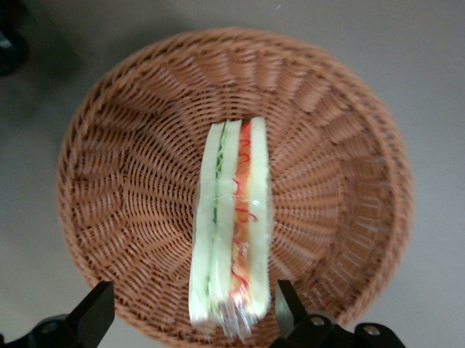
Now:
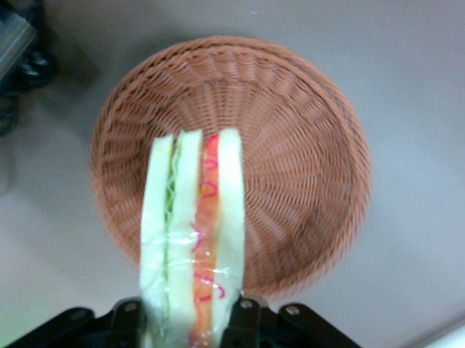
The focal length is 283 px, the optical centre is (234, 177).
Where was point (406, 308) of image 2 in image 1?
out of view
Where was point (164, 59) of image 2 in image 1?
[165, 51]
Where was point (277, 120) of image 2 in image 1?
[297, 140]
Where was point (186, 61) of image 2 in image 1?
[192, 57]
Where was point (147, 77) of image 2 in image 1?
[141, 73]
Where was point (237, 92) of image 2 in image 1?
[252, 104]
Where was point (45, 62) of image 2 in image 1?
[8, 43]
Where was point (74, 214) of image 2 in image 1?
[36, 234]
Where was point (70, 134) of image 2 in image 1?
[39, 137]
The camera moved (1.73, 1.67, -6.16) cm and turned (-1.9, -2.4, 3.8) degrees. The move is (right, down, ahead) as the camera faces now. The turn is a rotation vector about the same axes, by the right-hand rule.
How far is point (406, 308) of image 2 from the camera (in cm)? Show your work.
Same point in image 1: out of view, so can't triangulate
Depth by eye ≈ 38.3 cm
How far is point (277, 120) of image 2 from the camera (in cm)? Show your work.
Same point in image 1: (297, 140)
Lens distortion: small
Corrected for the turn = (297, 140) rotated by (1.9, 2.4, -3.8) degrees = (307, 125)
Shift in x = 307 - 277 = 30 px
Pixels from centre = 307 - 234 = 73 px
Depth = (focal length * move right - pixels from centre * move ahead) / shift = (283 * 1.73 - 73 * (-6.16)) / 30 = (489.59 - (-449.68)) / 30 = 939.27 / 30 = 31.3 cm
